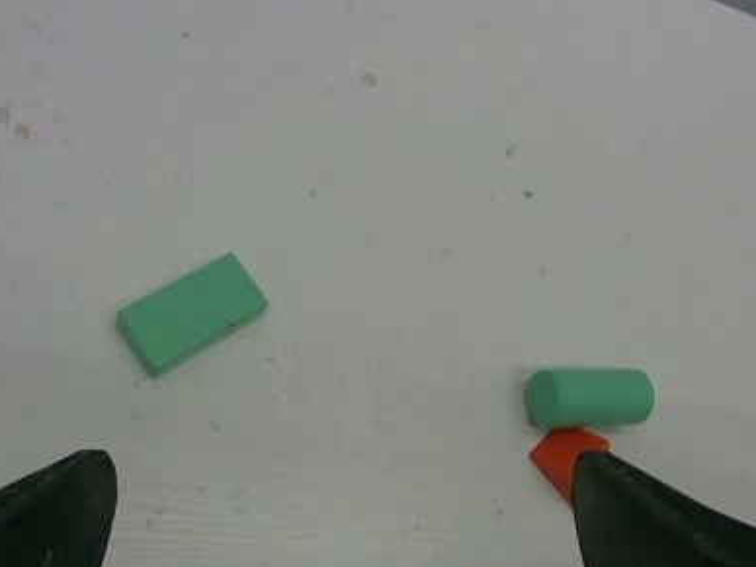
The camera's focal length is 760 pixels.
Does nudging the red block seen at (553,456) on its left side, as the camera sees it, move it closer or farther, relative to the mint green block seen at (215,300)?

Farther

If the photo were a map with north at the top, would the mint green block seen at (215,300) be north of the red block seen at (553,456)?

Yes

To push the mint green block seen at (215,300) toward the red block seen at (553,456), which side of the mint green block seen at (215,300) does my hand go on, left or right, from the camera's view?

Left

